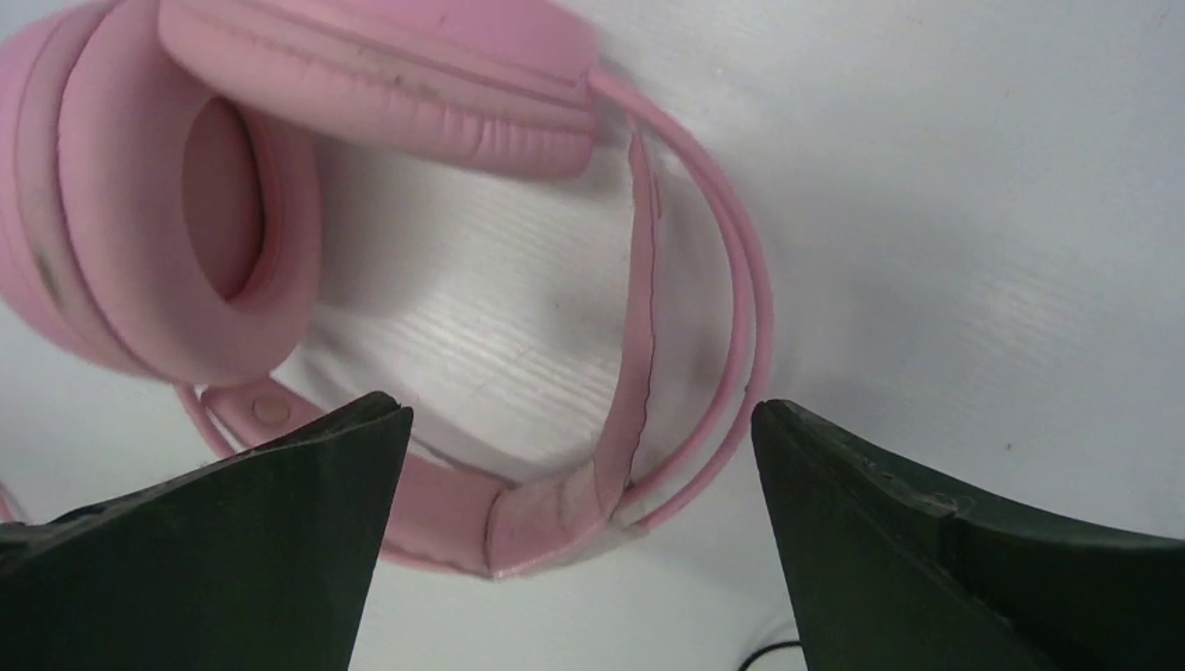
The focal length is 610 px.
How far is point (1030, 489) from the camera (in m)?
0.201
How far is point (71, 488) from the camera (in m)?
0.273
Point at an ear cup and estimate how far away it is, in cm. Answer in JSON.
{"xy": [137, 299], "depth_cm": 13.7}
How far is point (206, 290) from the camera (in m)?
0.154
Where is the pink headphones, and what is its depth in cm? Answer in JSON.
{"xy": [162, 199], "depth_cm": 13.7}
